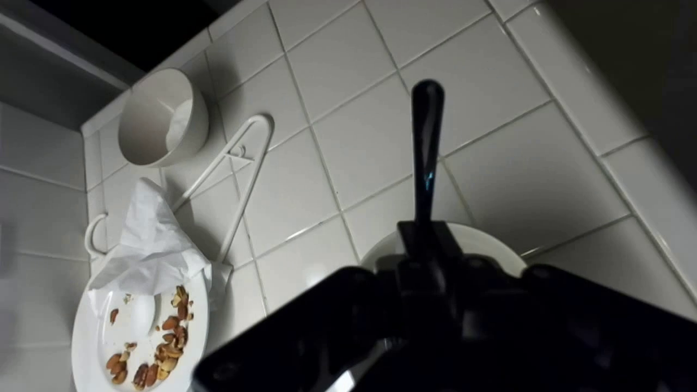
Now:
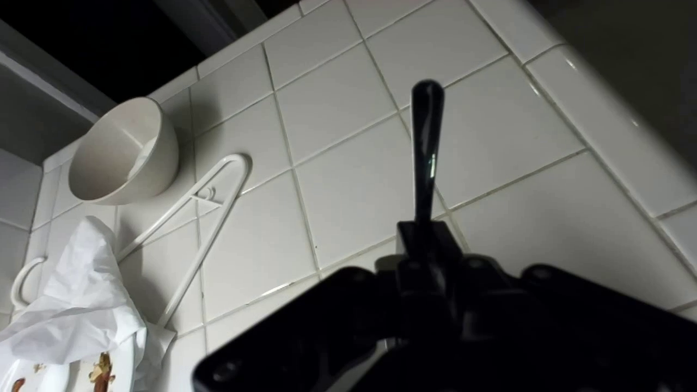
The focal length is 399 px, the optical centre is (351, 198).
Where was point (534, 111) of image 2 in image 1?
[513, 67]
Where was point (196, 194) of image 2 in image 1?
[228, 152]
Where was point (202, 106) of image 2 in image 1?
[220, 69]
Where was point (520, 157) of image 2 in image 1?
[500, 109]
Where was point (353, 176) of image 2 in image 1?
[363, 130]
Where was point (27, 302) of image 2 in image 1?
[101, 251]
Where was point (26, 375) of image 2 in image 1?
[119, 306]
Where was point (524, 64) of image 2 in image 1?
[504, 22]
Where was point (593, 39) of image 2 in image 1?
out of view
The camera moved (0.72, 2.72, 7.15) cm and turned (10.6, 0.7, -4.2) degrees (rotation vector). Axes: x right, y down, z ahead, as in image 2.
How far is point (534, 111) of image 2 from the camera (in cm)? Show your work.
Match in image 1: (513, 67)
Lens distortion: small
With the camera's turn undone = (513, 67) rotated by (-10.6, -0.7, 4.2) degrees = (507, 157)
Shift in y = 157 - 111 = 46 px
Pixels from centre = 157 - 198 = -41 px
Depth = (focal length * move down - pixels from centre * move ahead) / shift = (399 * 2.72 - (-41) * 7.15) / 46 = (1085.28 - (-293.15)) / 46 = 1378.43 / 46 = 30.0 cm
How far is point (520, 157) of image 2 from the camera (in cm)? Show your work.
Match in image 1: (500, 109)
Lens distortion: small
With the camera's turn undone = (500, 109) rotated by (-10.6, -0.7, 4.2) degrees = (495, 195)
Shift in y = 195 - 157 = 38 px
Pixels from centre = 195 - 198 = -3 px
Depth = (focal length * move down - pixels from centre * move ahead) / shift = (399 * 2.72 - (-3) * 7.15) / 38 = (1085.28 - (-21.45)) / 38 = 1106.73 / 38 = 29.1 cm
